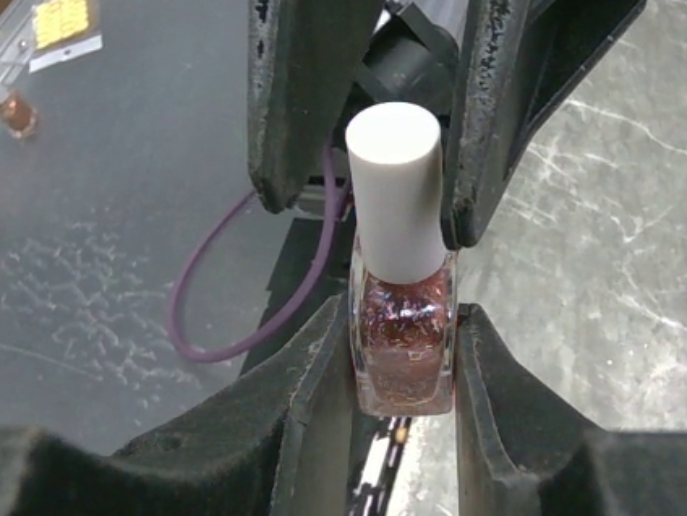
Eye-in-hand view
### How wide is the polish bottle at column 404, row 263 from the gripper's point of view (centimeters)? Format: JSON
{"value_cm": 1.9}

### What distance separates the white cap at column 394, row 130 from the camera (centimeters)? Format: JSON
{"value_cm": 11.4}

